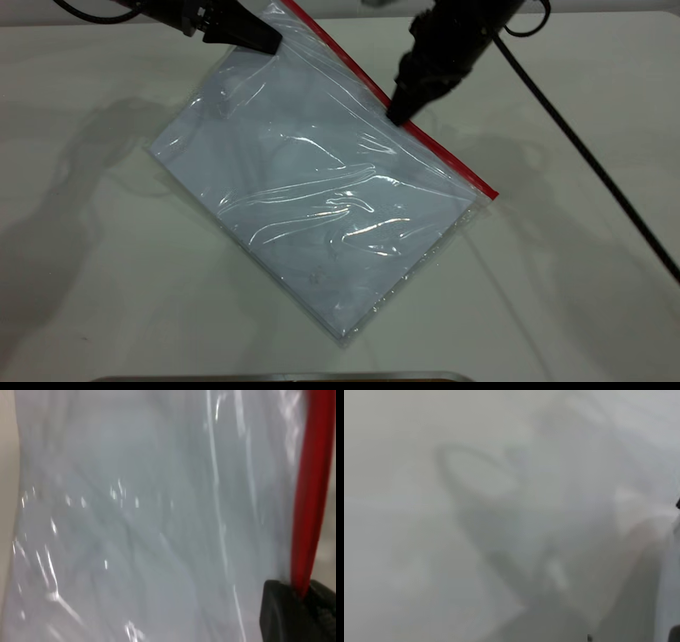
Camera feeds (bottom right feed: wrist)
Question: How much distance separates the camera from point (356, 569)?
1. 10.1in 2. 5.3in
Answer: 1

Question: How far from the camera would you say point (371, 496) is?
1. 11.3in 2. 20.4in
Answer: 1

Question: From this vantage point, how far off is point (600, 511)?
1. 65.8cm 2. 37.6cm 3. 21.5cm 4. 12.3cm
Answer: 2

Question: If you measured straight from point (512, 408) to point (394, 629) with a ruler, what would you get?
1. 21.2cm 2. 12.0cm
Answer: 1

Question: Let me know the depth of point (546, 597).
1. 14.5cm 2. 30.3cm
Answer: 2

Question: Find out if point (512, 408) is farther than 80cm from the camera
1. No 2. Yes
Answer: 1

